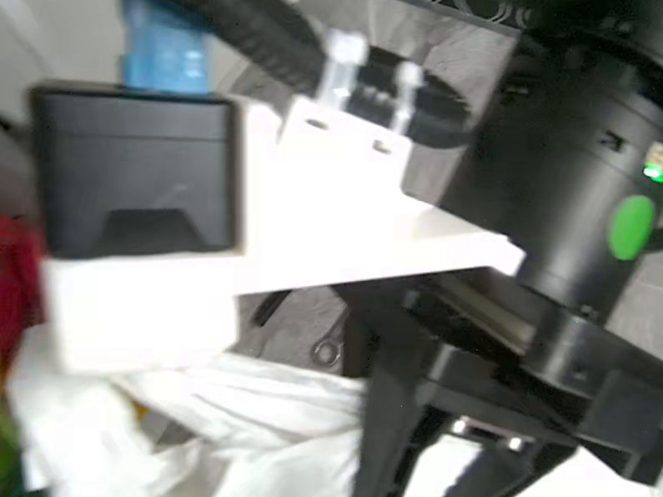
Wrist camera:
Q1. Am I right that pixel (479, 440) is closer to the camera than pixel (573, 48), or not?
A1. nope

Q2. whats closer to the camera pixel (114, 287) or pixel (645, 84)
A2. pixel (114, 287)

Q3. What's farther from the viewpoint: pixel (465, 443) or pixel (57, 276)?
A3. pixel (465, 443)

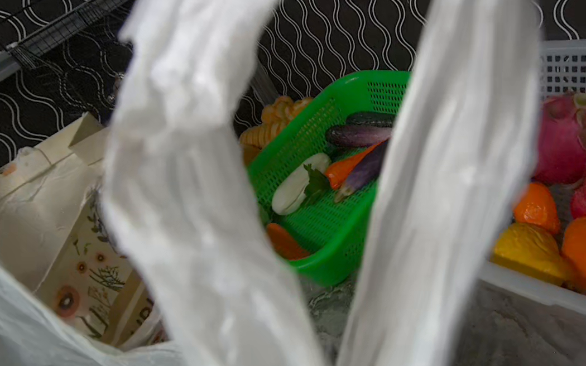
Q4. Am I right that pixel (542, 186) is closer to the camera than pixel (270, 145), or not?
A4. yep

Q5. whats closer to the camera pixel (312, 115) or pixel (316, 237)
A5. pixel (316, 237)

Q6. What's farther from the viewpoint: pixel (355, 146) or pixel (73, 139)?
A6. pixel (355, 146)

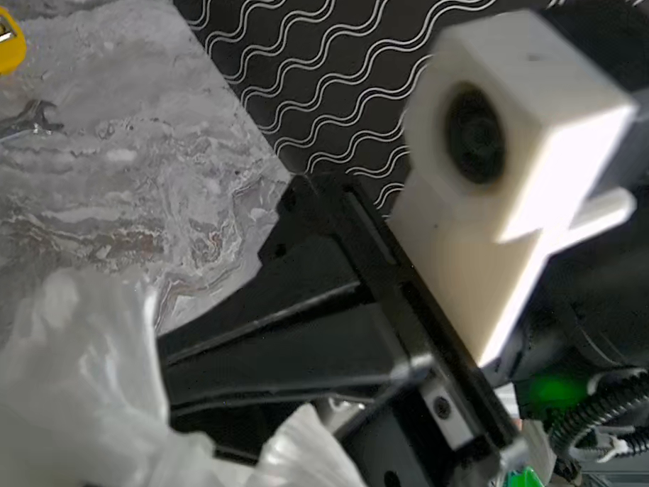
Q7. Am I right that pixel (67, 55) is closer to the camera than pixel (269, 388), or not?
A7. nope

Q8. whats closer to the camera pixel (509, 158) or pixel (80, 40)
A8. pixel (509, 158)

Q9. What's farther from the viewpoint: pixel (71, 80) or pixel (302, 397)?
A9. pixel (71, 80)

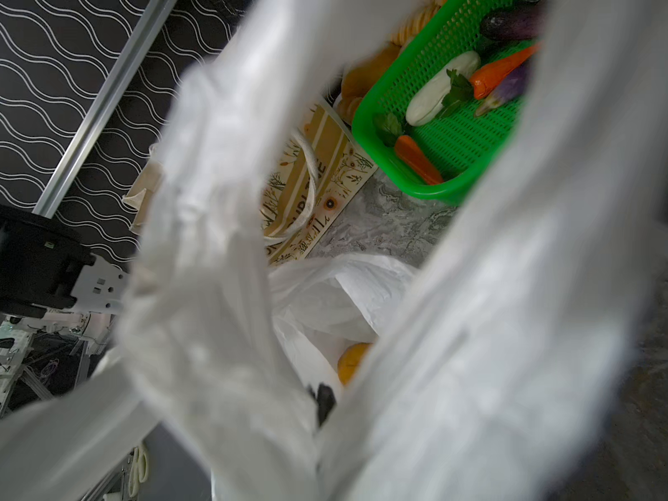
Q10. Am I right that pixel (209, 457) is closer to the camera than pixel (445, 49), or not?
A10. yep

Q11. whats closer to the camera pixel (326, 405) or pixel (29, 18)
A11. pixel (326, 405)

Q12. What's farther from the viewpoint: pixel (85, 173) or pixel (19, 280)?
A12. pixel (85, 173)

